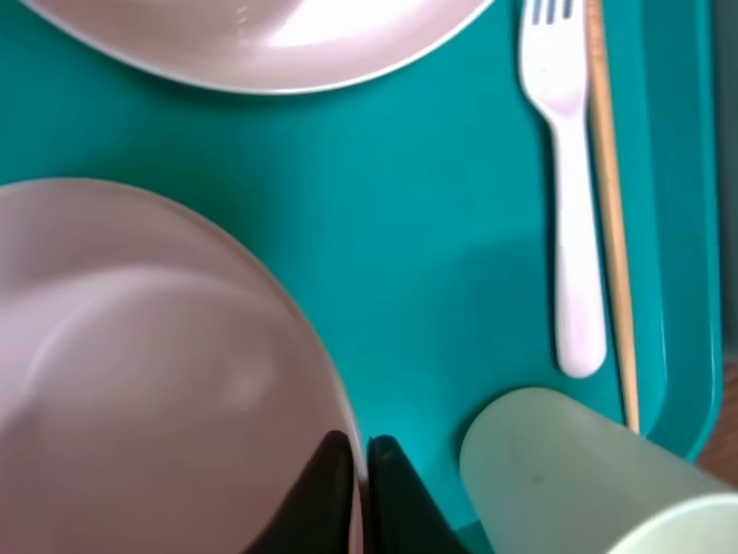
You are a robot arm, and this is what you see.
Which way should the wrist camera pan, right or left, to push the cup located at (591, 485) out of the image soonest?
left
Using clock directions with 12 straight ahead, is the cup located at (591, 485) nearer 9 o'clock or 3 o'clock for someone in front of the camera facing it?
9 o'clock
